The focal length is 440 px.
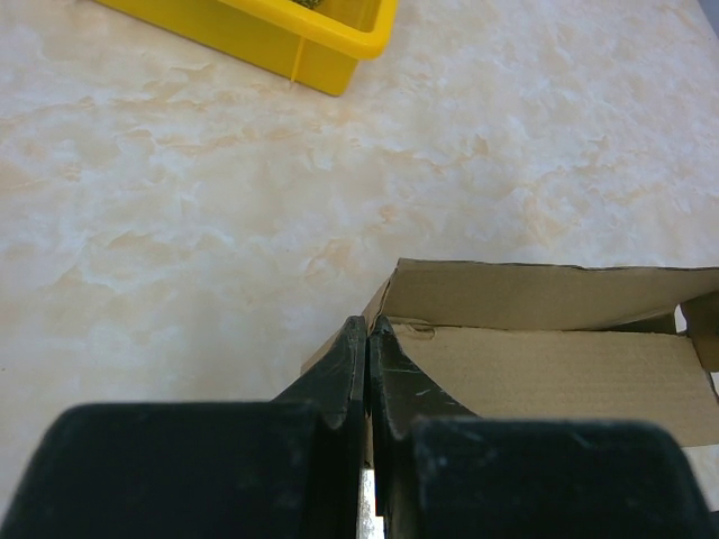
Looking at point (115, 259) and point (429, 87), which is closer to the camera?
point (115, 259)

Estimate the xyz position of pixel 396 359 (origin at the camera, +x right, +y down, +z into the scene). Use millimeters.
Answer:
(7, 21, 103)

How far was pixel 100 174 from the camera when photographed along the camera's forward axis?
243 mm

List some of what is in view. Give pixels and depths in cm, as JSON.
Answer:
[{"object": "box", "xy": [539, 366], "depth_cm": 18.0}]

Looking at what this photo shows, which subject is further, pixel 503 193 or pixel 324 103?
pixel 503 193

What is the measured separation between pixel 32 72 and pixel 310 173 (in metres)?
0.170

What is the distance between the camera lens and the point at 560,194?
36.0 centimetres

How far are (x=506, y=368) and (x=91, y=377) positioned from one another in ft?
0.618

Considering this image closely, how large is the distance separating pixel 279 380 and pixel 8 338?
0.415 feet

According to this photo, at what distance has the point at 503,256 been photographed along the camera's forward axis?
315 millimetres

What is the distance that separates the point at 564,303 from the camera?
0.181 metres

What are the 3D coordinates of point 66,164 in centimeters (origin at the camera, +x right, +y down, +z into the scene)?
(-16.4, -5.8, 23.9)

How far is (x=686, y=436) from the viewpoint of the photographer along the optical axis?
0.188m

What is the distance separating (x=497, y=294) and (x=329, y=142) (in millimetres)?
183

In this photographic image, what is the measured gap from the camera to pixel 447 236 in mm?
305

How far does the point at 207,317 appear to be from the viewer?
9.17 inches

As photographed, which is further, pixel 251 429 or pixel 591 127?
pixel 591 127

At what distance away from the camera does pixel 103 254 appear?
0.748 feet
